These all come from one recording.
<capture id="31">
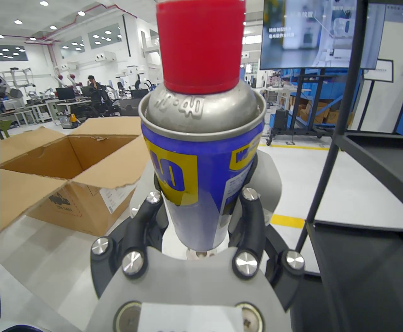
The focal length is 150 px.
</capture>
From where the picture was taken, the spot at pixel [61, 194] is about 1ft away.
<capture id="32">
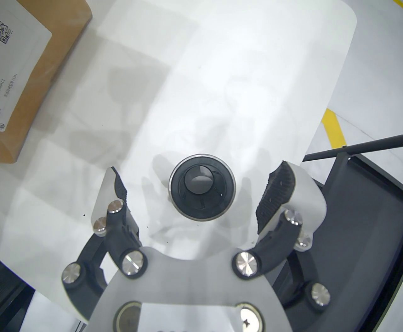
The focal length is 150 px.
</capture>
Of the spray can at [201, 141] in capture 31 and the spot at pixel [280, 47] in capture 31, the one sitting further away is the spot at pixel [280, 47] in capture 31.
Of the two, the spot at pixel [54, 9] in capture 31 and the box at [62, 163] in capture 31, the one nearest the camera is the box at [62, 163] in capture 31.
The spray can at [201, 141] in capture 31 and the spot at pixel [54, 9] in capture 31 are 23ft apart.
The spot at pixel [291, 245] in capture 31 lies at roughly 3ft from the camera.
